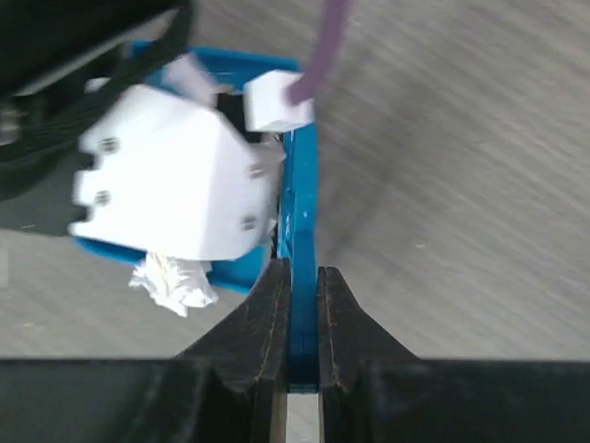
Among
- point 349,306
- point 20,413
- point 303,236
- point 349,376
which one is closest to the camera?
point 20,413

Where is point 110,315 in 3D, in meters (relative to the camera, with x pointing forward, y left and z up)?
(0.296, 0.106, -0.054)

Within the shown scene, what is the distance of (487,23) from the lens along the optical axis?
0.259 meters

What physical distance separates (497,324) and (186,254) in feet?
0.569

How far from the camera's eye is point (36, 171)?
183 mm

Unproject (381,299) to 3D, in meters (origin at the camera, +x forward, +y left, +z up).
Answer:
(0.274, -0.047, -0.042)

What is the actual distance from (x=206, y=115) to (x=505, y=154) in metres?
0.165

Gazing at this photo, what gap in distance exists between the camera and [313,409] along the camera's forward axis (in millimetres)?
282

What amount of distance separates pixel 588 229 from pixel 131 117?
8.99 inches

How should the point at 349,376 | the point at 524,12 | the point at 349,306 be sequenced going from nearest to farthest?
the point at 349,376
the point at 349,306
the point at 524,12

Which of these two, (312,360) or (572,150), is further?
(572,150)

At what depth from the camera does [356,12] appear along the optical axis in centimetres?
26.8

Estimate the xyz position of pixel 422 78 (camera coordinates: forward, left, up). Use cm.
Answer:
(26.5, -6.8, 7.6)

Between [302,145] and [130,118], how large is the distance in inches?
2.66

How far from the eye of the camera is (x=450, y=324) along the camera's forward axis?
269 mm

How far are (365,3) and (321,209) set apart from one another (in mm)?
113

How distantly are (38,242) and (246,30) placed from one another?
0.564 feet

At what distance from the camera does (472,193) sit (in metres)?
0.265

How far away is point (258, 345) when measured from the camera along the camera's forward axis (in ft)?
0.288

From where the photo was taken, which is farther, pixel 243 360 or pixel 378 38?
pixel 378 38

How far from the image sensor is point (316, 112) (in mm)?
274

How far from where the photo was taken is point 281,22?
0.274 metres

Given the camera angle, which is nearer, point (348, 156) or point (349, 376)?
point (349, 376)
